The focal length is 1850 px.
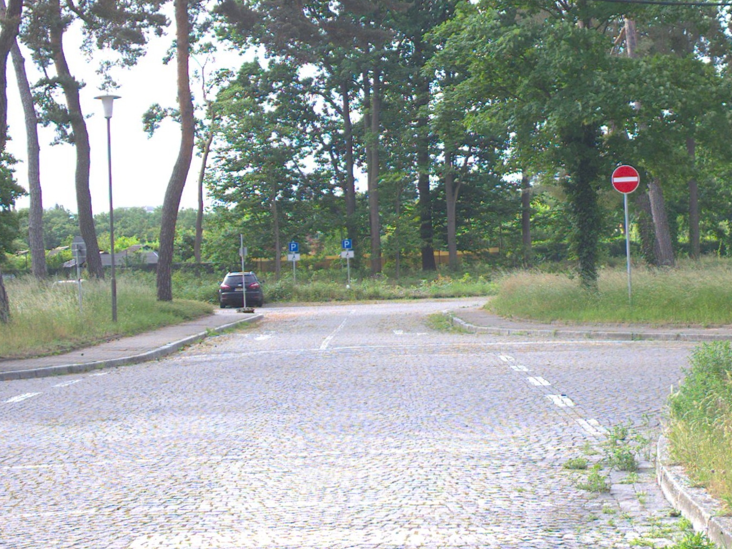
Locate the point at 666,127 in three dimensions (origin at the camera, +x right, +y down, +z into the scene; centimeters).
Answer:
(697, -338, 4266)

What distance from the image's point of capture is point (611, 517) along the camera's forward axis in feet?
36.7

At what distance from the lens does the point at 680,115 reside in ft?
139

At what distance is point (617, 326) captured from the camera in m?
38.7

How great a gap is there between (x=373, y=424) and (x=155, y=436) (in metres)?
2.01

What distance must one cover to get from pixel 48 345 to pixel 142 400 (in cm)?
1369

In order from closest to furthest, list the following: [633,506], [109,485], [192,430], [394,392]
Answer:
[633,506]
[109,485]
[192,430]
[394,392]

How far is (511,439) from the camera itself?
50.6 ft

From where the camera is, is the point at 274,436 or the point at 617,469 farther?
the point at 274,436

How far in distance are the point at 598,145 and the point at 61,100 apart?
15415 millimetres

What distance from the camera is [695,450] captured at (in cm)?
1191

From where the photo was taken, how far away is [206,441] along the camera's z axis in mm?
15998

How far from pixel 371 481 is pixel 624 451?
260cm

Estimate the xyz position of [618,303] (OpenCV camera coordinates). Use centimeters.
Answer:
(546, 63, 3980)

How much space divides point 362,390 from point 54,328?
15955 millimetres

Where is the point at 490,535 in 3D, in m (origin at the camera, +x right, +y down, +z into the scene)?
(0.69, 1.44, 10.26)

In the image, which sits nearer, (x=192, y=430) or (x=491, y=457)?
(x=491, y=457)

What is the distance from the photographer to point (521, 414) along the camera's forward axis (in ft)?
58.6

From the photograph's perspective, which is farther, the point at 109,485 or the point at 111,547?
the point at 109,485

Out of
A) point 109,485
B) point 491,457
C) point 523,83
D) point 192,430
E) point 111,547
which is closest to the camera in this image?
point 111,547

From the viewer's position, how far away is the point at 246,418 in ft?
60.2

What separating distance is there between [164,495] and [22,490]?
138 cm

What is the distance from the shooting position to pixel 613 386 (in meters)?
21.2
